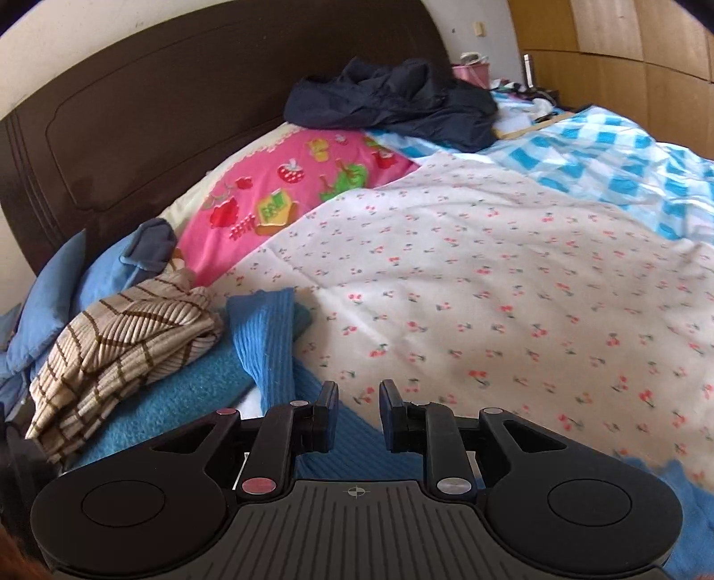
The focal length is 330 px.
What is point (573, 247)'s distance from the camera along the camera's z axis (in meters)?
0.33

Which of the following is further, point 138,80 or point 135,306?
point 138,80

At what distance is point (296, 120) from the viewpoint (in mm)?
606

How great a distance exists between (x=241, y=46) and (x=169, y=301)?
78.6 centimetres

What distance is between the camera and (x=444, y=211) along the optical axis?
433mm

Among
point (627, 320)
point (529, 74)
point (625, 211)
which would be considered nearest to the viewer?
point (627, 320)

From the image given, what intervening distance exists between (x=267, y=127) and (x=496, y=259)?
0.69m

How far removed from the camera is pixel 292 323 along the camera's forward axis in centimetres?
32.4

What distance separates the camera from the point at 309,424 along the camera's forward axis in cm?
9.1

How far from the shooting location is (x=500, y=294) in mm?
304

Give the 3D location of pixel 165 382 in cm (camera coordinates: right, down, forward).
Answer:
(-17.0, 6.5, 25.3)

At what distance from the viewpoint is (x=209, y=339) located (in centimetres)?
27.3

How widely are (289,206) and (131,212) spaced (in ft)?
1.46

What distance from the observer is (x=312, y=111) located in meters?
0.58

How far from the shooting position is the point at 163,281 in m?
0.35

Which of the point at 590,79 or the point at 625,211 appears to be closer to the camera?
the point at 625,211

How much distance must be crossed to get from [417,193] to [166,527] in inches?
19.81

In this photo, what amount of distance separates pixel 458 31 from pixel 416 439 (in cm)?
180.3

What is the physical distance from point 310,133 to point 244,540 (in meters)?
0.66

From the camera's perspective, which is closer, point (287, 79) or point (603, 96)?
point (287, 79)

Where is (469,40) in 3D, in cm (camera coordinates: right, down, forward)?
(56.1, -135.3, 120.4)

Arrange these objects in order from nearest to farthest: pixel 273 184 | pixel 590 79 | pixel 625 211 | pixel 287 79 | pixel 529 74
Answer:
pixel 625 211 < pixel 273 184 < pixel 287 79 < pixel 529 74 < pixel 590 79

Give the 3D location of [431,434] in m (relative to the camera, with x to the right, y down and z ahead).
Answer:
(0.018, 0.031, 0.077)
